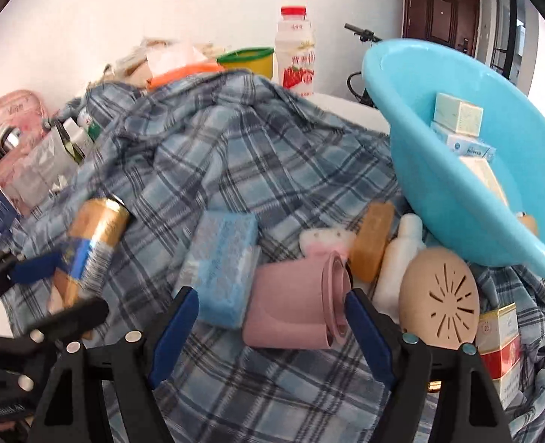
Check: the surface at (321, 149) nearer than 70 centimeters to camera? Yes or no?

Yes.

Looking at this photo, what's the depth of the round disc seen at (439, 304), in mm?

About 104 millimeters.

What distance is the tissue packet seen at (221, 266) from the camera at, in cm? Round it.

It's 14 centimeters away.

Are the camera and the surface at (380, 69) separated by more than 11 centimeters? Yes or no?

Yes.

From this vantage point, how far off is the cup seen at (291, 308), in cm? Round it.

Its depth is about 13 centimeters.

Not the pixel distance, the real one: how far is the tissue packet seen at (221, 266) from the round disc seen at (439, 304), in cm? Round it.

About 14 centimeters apart.

